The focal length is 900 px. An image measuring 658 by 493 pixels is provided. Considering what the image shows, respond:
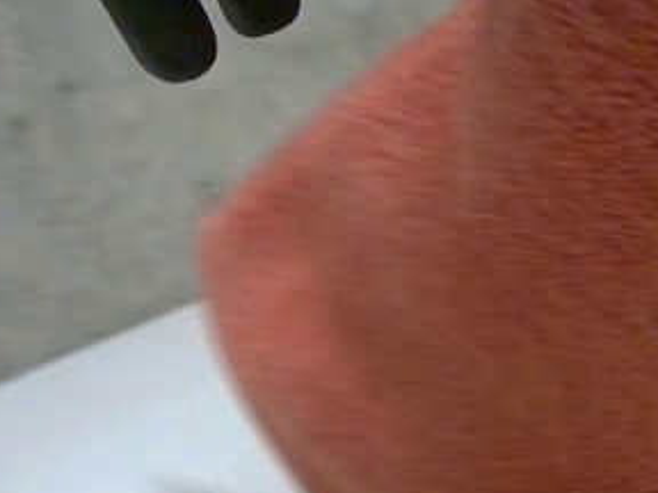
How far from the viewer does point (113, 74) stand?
2.077 feet

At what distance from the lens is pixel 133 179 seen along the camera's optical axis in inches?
25.39

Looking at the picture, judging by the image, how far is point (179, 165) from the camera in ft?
2.183

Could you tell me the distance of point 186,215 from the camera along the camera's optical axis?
2.192ft

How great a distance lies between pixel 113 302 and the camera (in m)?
0.640

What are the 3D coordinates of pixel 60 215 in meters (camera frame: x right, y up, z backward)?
(-0.171, 0.021, -0.617)

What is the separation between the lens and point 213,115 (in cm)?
67.9

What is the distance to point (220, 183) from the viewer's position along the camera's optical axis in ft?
2.239

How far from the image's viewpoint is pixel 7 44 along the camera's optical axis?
1.946 ft

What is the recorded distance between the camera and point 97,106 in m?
0.628
